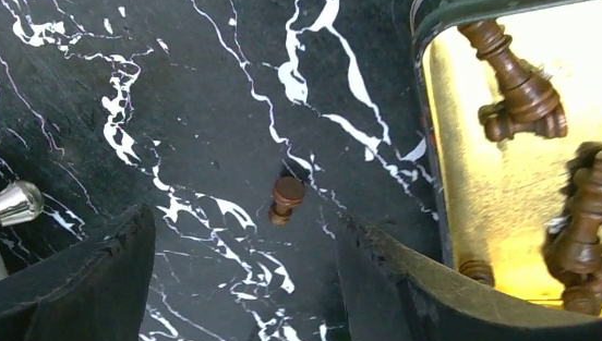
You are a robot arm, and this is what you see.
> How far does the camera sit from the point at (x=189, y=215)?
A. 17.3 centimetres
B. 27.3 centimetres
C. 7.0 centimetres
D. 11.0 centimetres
B.
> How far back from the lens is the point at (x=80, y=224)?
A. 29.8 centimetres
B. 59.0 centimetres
A.
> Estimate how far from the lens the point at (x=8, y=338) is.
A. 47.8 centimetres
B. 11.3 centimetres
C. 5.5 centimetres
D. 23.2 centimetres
C.
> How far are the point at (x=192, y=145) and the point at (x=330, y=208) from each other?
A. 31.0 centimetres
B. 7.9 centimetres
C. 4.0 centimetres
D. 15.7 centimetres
B.
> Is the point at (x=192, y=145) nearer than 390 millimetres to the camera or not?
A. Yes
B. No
A.
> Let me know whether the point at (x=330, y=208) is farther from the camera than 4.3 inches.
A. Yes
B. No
A.
